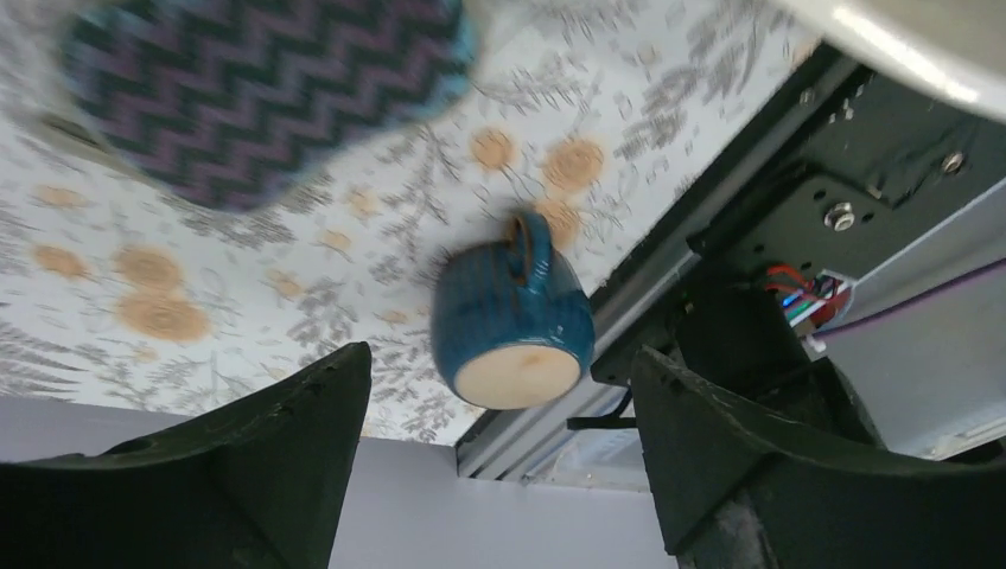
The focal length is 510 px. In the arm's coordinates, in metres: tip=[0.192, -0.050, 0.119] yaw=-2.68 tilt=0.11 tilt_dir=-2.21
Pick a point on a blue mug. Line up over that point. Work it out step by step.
Blue mug: pixel (511, 320)
Spot straight below the gripper: (477, 147)
Gap right in the image ≈ 0.011 m
Gap up in the image ≈ -0.059 m
Image right, in the arm's axes = (cos(yaw), sin(yaw)) = (cos(-2.68), sin(-2.68)) = (-0.895, -0.445)
Image up, in the arm's axes = (-sin(yaw), cos(yaw)) = (0.445, -0.895)
Move = gap right · image right + gap up · image up = 0.011 · (-0.895, -0.445) + (-0.059) · (0.445, -0.895) = (-0.036, 0.048) m
Target = tip + move = (0.192, -0.050) + (-0.036, 0.048) = (0.156, -0.002) m
Distance to move = √((-0.036)² + 0.048²) = 0.060 m
Lined up to begin with (within 0.02 m)? 0.060 ≥ 0.02, so no
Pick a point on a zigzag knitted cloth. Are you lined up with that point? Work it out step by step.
Zigzag knitted cloth: pixel (228, 89)
Spot straight below the gripper: (477, 147)
Gap right in the image ≈ -0.086 m
Gap up in the image ≈ 0.041 m
Image right, in the arm's axes = (cos(yaw), sin(yaw)) = (cos(-2.68), sin(-2.68)) = (-0.895, -0.445)
Image up, in the arm's axes = (-sin(yaw), cos(yaw)) = (0.445, -0.895)
Move = gap right · image right + gap up · image up = -0.086 · (-0.895, -0.445) + 0.041 · (0.445, -0.895) = (0.095, 0.002) m
Target = tip + move = (0.192, -0.050) + (0.095, 0.002) = (0.287, -0.048) m
Distance to move = √(0.095² + 0.002²) = 0.095 m
Lined up (within 0.02 m)? 0.095 ≥ 0.02, so no
